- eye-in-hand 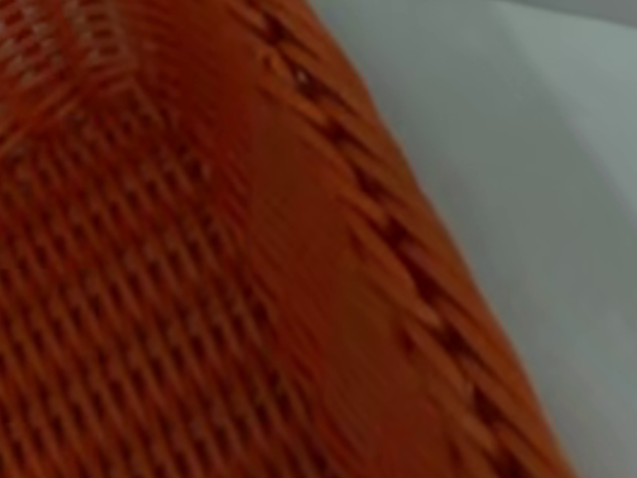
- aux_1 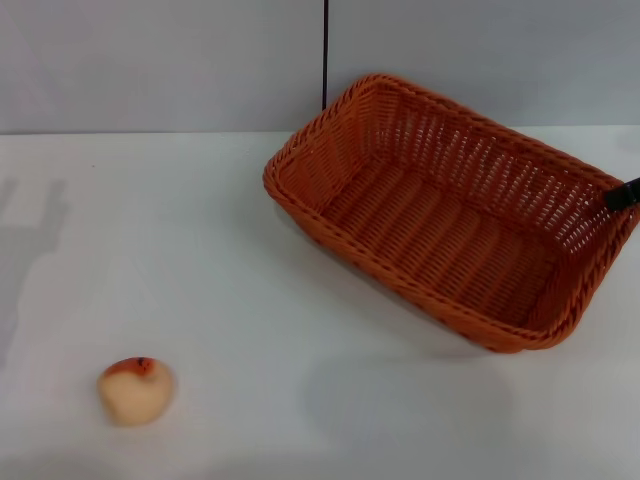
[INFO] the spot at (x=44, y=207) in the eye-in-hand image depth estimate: 15.5 inches
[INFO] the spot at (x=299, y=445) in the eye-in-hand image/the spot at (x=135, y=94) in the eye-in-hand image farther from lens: The spot at (x=135, y=94) in the eye-in-hand image
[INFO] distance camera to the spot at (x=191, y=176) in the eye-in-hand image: 15.0 inches
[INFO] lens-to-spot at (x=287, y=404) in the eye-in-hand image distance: 13.6 inches
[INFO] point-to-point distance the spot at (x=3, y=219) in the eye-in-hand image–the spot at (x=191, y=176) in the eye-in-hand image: 2.2 inches
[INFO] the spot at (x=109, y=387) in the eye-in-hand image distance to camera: 14.3 inches
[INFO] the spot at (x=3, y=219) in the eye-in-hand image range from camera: 15.6 inches
